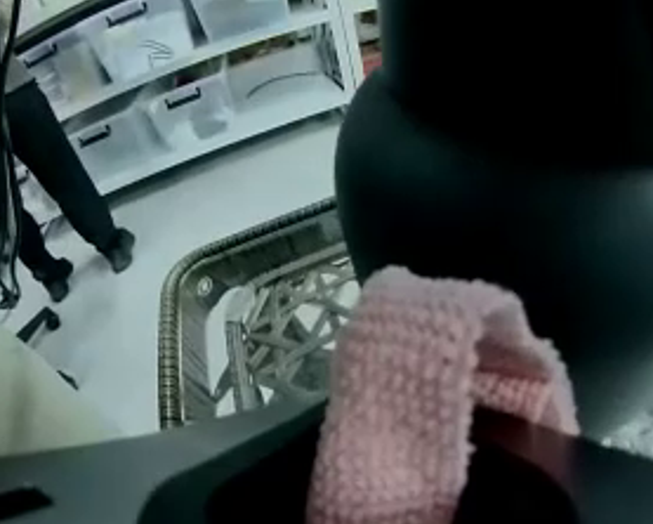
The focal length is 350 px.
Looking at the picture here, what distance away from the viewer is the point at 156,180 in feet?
6.034

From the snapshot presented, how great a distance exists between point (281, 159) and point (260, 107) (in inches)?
14.82

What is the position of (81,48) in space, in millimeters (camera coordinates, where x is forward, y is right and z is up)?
(1166, -1030, 827)

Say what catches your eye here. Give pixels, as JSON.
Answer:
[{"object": "pink knitted cloth", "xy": [420, 371]}]

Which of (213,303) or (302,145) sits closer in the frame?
(213,303)

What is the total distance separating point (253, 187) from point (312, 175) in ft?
0.917

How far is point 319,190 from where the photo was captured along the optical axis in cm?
147.1

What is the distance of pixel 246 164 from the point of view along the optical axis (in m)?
1.732

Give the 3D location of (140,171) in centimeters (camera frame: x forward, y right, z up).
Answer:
(161.9, -91.6, 42.1)

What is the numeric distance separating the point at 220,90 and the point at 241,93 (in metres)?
0.518

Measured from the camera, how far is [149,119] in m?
1.482

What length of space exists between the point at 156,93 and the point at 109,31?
1.154 feet

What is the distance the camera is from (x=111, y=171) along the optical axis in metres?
1.615

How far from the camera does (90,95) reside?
133.9 centimetres

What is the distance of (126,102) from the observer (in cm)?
143.8

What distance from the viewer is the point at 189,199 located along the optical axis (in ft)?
5.398
